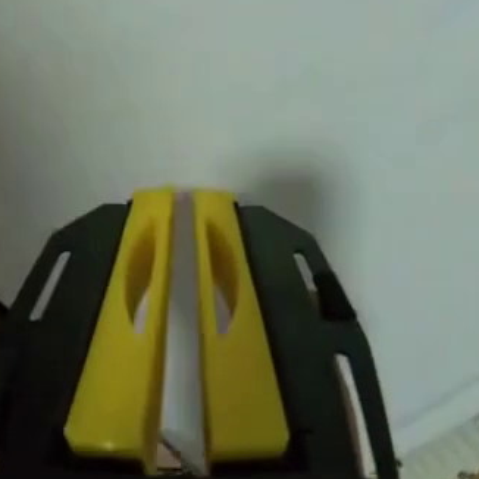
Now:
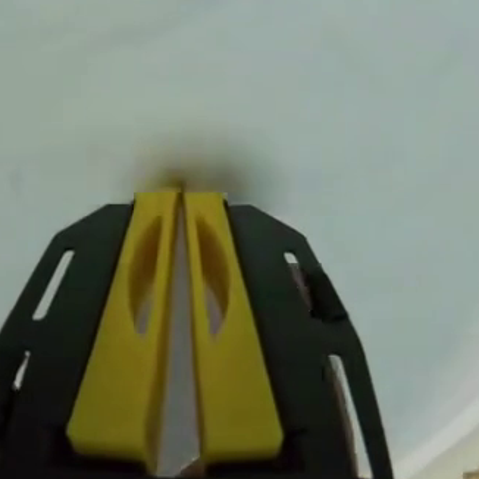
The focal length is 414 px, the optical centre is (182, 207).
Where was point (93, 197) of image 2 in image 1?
[125, 86]
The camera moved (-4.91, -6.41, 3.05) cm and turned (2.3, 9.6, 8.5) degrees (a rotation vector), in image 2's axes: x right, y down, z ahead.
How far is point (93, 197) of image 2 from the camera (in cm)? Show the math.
Same point in image 1: (125, 86)
Lens distortion: small
With the camera's turn undone = (125, 86) rotated by (-2.3, -9.6, -8.5) degrees = (36, 114)
Parallax in y = 114 - 197 = -83 px
Pixels from centre = 114 - 207 = -93 px
Depth = (focal length * move down - pixels from centre * move ahead) / parallax = (414 * (-6.41) - (-93) * 3.05) / (-83) = (-2653.74 - (-283.65)) / (-83) = -2370.09 / (-83) = 28.6 cm
